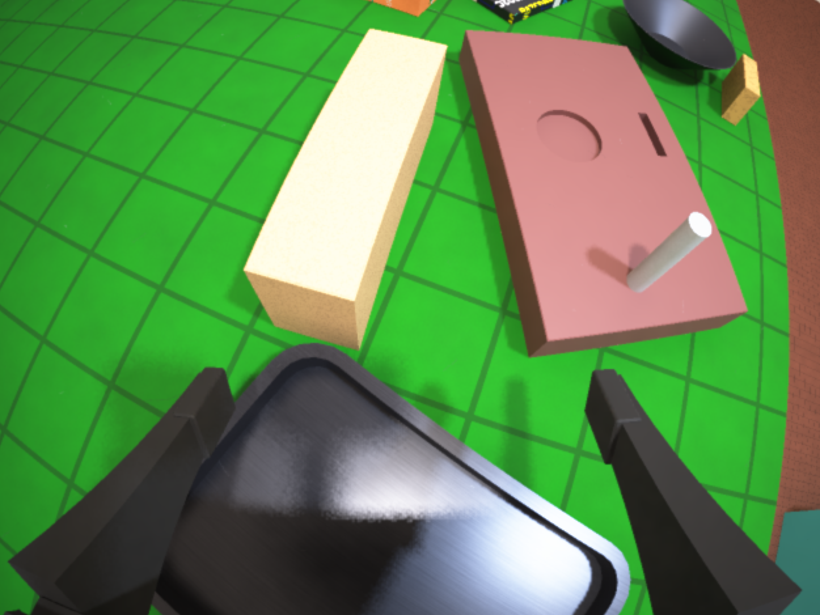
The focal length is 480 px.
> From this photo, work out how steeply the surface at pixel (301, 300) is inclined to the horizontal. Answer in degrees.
90 deg
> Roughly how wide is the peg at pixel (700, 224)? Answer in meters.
0.011 m
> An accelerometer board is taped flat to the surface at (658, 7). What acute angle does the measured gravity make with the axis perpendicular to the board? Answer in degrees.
45 deg
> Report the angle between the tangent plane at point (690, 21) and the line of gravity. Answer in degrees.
45 deg
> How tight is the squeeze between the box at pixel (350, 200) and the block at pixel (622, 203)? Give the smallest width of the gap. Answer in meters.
0.026 m
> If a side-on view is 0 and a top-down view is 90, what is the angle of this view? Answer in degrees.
68 deg
